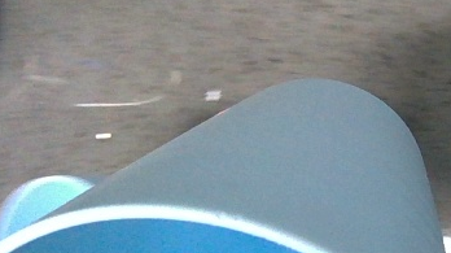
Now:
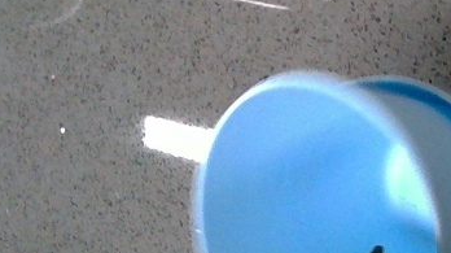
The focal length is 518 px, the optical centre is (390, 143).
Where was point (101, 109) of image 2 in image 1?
out of view
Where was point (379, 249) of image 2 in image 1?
on the gripper
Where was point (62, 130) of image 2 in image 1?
out of view
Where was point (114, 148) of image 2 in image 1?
out of view
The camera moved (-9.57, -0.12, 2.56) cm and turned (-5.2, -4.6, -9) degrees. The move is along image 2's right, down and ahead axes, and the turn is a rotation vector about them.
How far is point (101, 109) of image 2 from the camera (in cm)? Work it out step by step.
Same point in image 1: out of view, so can't triangulate
Depth by eye ~ 34.0 cm
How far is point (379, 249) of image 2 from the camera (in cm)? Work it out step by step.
Same point in image 1: it moves with the camera, so can't triangulate
Depth by eye ~ 9.5 cm
